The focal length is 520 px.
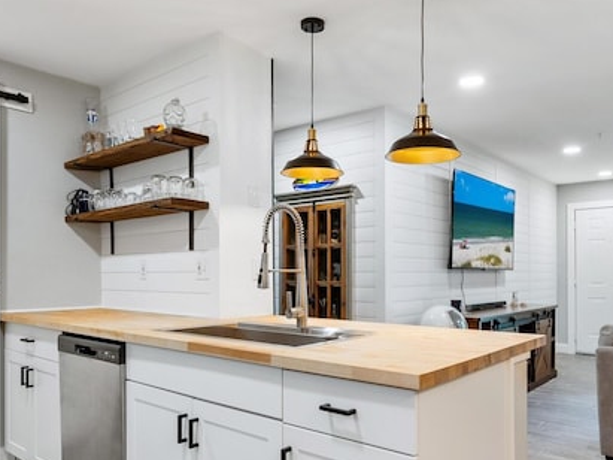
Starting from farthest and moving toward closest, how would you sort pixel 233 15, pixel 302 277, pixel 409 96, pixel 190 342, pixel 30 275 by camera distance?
pixel 409 96, pixel 30 275, pixel 233 15, pixel 302 277, pixel 190 342

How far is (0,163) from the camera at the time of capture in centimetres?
337

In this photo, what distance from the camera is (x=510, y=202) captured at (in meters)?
6.05

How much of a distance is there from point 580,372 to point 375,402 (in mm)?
5776

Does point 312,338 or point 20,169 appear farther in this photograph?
point 20,169

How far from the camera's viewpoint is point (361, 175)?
442cm

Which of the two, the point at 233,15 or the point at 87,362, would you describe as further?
the point at 233,15

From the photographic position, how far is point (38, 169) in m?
3.53

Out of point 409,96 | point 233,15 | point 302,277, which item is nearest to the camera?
point 302,277

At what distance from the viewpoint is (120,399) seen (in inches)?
88.3

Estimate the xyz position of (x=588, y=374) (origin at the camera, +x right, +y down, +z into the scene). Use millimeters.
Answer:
(3341, 1704, 5936)

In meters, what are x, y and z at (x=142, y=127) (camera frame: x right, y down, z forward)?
(-1.02, -0.63, 3.39)

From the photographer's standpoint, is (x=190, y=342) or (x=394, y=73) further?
(x=394, y=73)

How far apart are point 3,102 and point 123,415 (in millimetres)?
2239

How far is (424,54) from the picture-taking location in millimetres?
3384

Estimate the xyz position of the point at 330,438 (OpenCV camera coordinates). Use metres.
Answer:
(0.07, 0.60, 1.45)

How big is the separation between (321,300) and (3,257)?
8.02 feet

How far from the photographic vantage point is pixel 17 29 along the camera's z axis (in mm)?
3040

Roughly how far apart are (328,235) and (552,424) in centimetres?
239

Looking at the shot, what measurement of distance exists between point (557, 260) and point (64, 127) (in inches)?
280

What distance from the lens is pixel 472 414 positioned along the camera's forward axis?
1.52 m

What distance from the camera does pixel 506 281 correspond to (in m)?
6.27

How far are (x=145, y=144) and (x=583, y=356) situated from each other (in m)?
7.00
